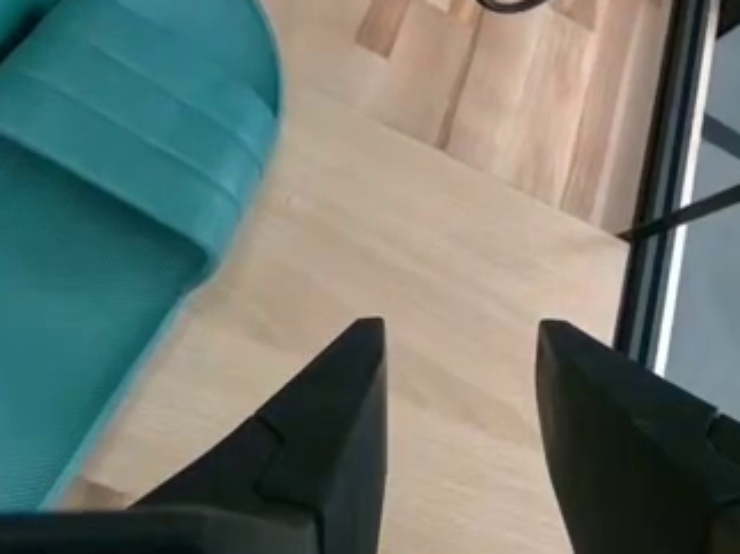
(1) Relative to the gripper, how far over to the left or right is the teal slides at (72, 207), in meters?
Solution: Just about 0.136 meters to the left.
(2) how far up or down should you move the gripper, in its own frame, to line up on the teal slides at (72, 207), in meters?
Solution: It's 0.037 meters down in the gripper's frame.
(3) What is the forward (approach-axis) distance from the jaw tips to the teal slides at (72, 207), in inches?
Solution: Around 6.5 inches forward.
